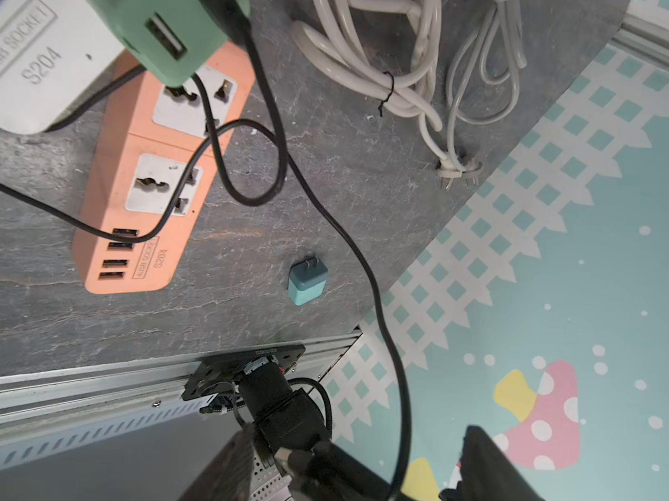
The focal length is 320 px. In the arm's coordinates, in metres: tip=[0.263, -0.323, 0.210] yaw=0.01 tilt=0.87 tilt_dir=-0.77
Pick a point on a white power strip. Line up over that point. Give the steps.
White power strip: pixel (9, 52)
Going straight down, the gripper lands at: (146, 150)
Gap right in the image ≈ -0.021 m
Gap up in the image ≈ 0.049 m
Image right, in the arm's axes = (cos(yaw), sin(yaw)) = (cos(0.01), sin(0.01)) = (1.000, 0.010)
Image up, in the arm's axes = (-sin(yaw), cos(yaw)) = (-0.010, 1.000)
Move = gap right · image right + gap up · image up = -0.021 · (1.000, 0.010) + 0.049 · (-0.010, 1.000) = (-0.021, 0.049) m
New position = tip + move = (0.263, -0.323) + (-0.021, 0.049) = (0.242, -0.274) m
Distance to move = √((-0.021)² + 0.049²) = 0.053 m
Already lined up (within 0.02 m)? 0.053 ≥ 0.02, so no
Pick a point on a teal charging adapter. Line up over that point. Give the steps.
Teal charging adapter: pixel (164, 26)
Going straight down, the gripper lands at: (146, 150)
Gap right in the image ≈ 0.023 m
Gap up in the image ≈ 0.060 m
Image right, in the arm's axes = (cos(yaw), sin(yaw)) = (cos(0.01), sin(0.01)) = (1.000, 0.010)
Image up, in the arm's axes = (-sin(yaw), cos(yaw)) = (-0.010, 1.000)
Move = gap right · image right + gap up · image up = 0.023 · (1.000, 0.010) + 0.060 · (-0.010, 1.000) = (0.022, 0.060) m
New position = tip + move = (0.263, -0.323) + (0.022, 0.060) = (0.285, -0.263) m
Distance to move = √(0.022² + 0.060²) = 0.064 m
Already lined up (within 0.02 m)? 0.064 ≥ 0.02, so no
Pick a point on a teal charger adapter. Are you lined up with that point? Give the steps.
Teal charger adapter: pixel (310, 272)
Going straight down, the gripper lands at: (146, 150)
Gap right in the image ≈ 0.077 m
Gap up in the image ≈ -0.213 m
Image right, in the arm's axes = (cos(yaw), sin(yaw)) = (cos(0.01), sin(0.01)) = (1.000, 0.010)
Image up, in the arm's axes = (-sin(yaw), cos(yaw)) = (-0.010, 1.000)
Move = gap right · image right + gap up · image up = 0.077 · (1.000, 0.010) + (-0.213) · (-0.010, 1.000) = (0.079, -0.212) m
New position = tip + move = (0.263, -0.323) + (0.079, -0.212) = (0.342, -0.535) m
Distance to move = √(0.079² + (-0.212)²) = 0.226 m
Lined up (within 0.02 m)? 0.226 ≥ 0.02, so no
